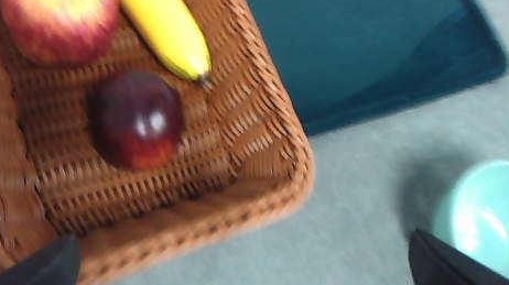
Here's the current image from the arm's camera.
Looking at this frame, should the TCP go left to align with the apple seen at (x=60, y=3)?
Yes.
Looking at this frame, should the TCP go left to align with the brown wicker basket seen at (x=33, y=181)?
Yes.
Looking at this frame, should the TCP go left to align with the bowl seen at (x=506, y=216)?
No.
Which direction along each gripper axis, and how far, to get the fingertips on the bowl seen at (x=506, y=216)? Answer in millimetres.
Right by 215 mm, down by 146 mm, forward by 261 mm.
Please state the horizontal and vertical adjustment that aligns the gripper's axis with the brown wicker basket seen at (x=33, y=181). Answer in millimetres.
Left by 133 mm, down by 70 mm.
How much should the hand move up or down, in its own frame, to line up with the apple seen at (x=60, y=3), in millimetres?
Up by 35 mm.
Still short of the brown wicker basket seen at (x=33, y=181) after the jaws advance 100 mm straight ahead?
Yes.
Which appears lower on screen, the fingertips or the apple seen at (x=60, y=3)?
The fingertips.
